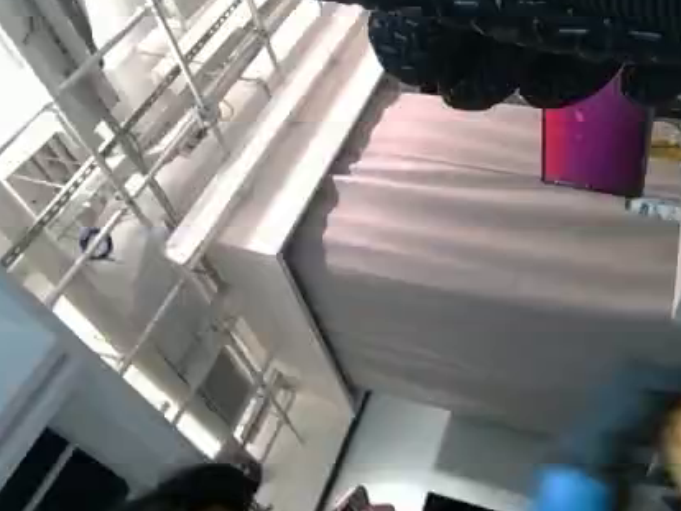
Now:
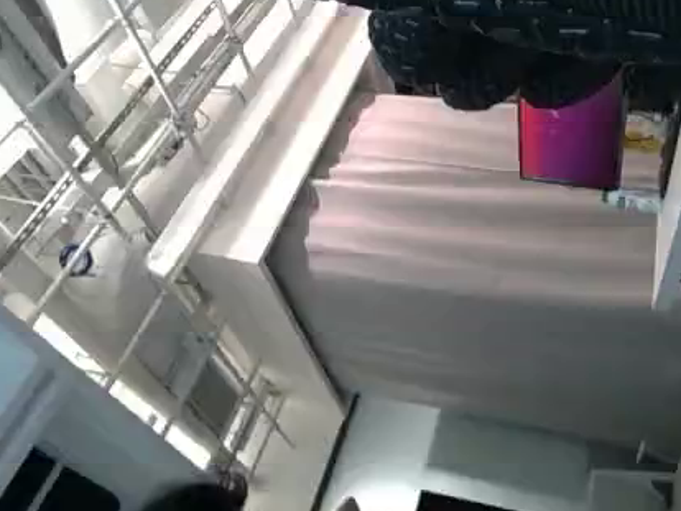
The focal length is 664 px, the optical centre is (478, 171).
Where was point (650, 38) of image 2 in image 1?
on the gripper
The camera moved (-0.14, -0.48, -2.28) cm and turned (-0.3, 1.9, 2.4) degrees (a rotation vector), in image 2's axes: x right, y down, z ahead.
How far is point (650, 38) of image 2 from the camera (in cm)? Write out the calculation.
Same point in image 1: it moves with the camera, so can't triangulate
Depth ≈ 6.9 cm
